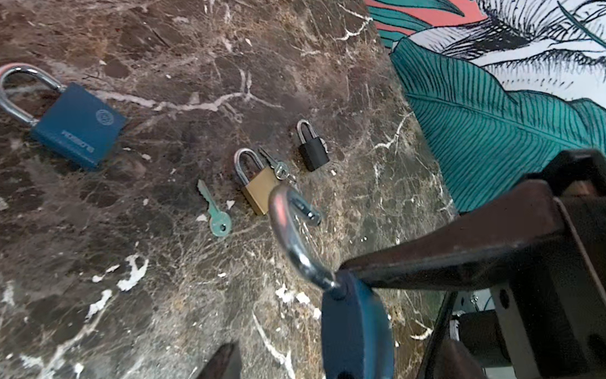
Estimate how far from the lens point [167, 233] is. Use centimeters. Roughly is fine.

About 26 cm.

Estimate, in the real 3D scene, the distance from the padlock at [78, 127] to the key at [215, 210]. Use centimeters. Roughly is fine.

About 10 cm.

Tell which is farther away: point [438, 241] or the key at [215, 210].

The key at [215, 210].

